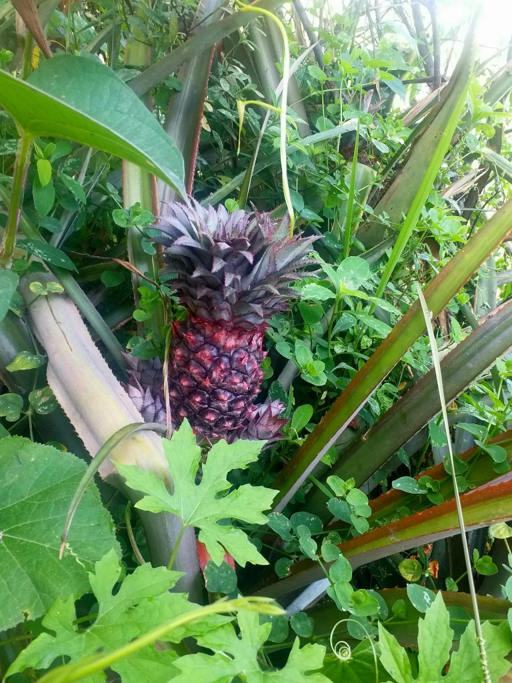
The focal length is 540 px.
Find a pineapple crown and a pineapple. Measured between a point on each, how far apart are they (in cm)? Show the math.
Pineapple crown: pixel (231, 261), depth ≈ 50.7 cm
Pineapple: pixel (223, 317), depth ≈ 52.2 cm
Gap in the image plane ≈ 5.2 cm
Depth gap = 52.2 − 50.7 = 1.5 cm
Straight-line distance = √(gap in the image plane² + depth gap²) = √(5.2² + 1.5²) = 5.4 cm
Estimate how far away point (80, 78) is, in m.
0.313
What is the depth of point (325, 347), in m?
0.601
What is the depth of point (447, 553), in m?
0.572
